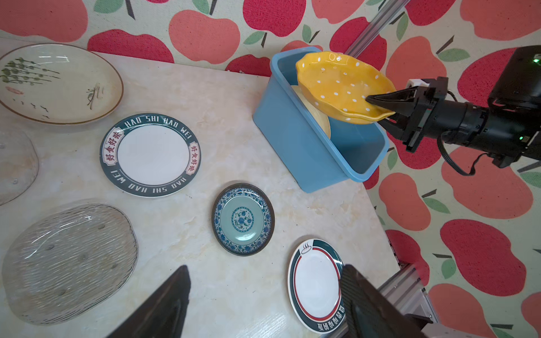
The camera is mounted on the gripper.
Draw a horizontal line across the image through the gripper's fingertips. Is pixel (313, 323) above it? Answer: no
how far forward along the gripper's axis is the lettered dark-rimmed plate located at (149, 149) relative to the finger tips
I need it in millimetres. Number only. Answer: 319
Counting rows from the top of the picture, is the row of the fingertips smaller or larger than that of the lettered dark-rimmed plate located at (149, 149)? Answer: larger
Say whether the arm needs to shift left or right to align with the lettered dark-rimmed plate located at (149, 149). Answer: left
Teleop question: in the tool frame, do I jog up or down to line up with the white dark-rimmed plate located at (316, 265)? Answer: down
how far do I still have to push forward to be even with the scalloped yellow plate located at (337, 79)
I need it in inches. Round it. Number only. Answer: 14
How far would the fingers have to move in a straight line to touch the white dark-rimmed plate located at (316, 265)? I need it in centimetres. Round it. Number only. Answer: 44
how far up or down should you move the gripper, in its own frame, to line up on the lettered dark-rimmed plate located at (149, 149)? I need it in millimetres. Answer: 65 down
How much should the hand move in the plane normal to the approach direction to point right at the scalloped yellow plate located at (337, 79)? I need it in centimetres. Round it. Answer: 15 right, then 6 up
